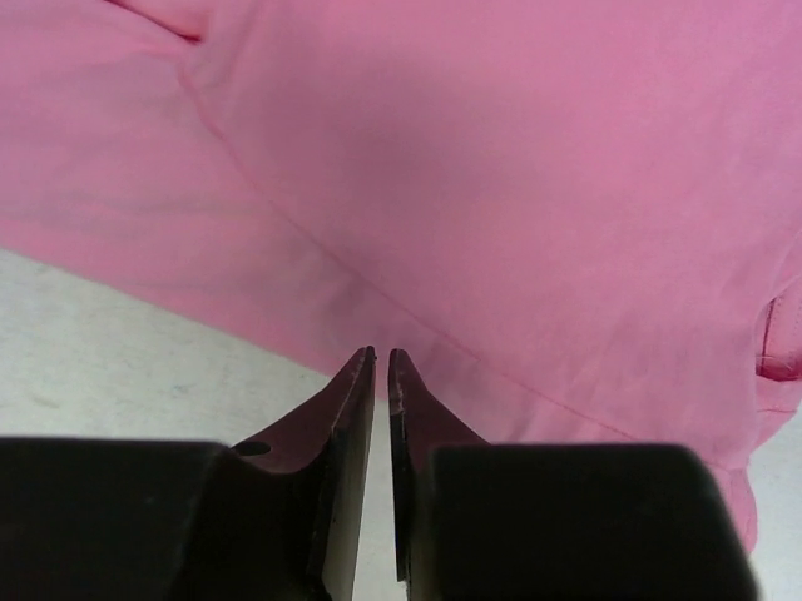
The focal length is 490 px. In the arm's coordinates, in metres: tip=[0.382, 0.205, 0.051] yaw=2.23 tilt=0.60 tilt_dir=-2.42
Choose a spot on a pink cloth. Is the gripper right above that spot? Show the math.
Pink cloth: at (539, 194)
Spot straight below the gripper: (382, 356)
Error right in the picture ≈ 0.052 m
Error up in the picture ≈ 0.047 m
Picture right, in the arm's axes = (cos(yaw), sin(yaw)) = (cos(2.23), sin(2.23)) = (-0.612, 0.790)
Picture up, in the arm's axes = (-sin(yaw), cos(yaw)) = (-0.790, -0.612)
Move = error right × picture right + error up × picture up = 0.052 × (-0.612, 0.790) + 0.047 × (-0.790, -0.612) = (-0.069, 0.012) m
New position = tip + move = (0.382, 0.205) + (-0.069, 0.012) = (0.313, 0.217) m
Distance to move = √((-0.069)² + 0.012²) = 0.070 m
Lined up (within 0.02 m)? 0.070 ≥ 0.02, so no
